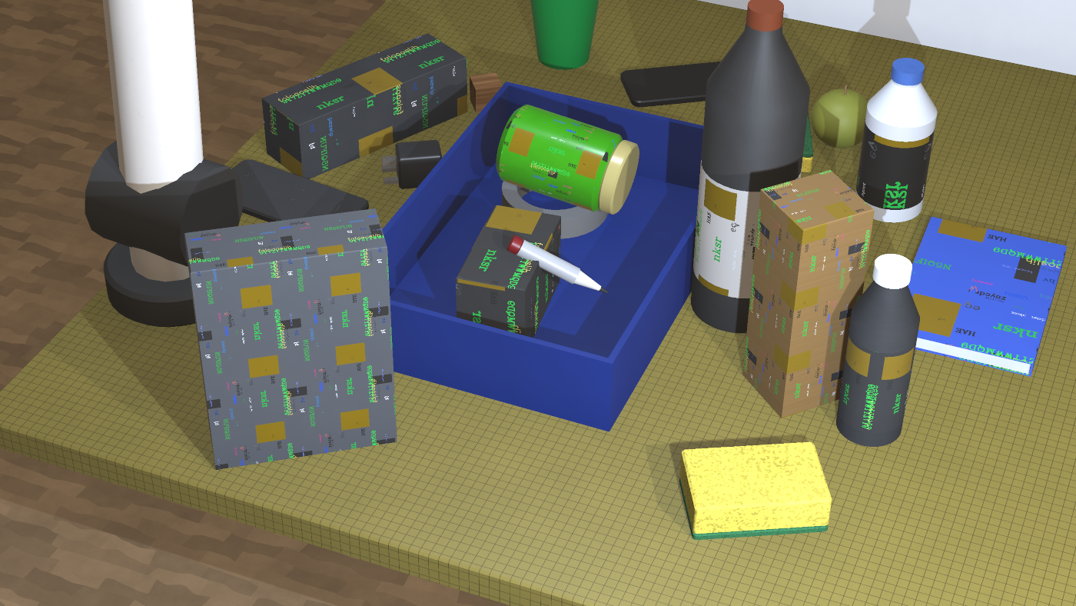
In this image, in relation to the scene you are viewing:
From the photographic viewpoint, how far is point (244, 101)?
375.8 centimetres

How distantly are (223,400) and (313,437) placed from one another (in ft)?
0.291

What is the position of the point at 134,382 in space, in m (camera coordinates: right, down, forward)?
(-0.353, 0.070, 1.642)

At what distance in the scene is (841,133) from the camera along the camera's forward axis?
1.917m

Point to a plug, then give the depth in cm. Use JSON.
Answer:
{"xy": [411, 162], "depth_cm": 186.2}

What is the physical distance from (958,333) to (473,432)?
17.69 inches

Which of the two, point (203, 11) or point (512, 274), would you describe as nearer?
point (512, 274)

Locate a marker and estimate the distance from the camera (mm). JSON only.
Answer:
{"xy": [552, 263], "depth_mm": 1659}

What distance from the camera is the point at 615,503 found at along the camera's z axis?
1.526m

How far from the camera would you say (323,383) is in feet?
5.004

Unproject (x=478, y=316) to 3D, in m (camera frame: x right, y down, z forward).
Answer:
(-0.053, 0.012, 1.657)

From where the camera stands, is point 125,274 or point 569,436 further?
point 125,274

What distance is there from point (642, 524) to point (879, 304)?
0.260m

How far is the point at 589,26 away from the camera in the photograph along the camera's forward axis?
204.9 cm

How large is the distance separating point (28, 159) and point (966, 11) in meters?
2.091

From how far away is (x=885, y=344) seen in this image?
59.71 inches

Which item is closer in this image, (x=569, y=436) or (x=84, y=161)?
(x=569, y=436)

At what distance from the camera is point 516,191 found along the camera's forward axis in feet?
6.022

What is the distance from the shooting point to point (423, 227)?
5.826 feet
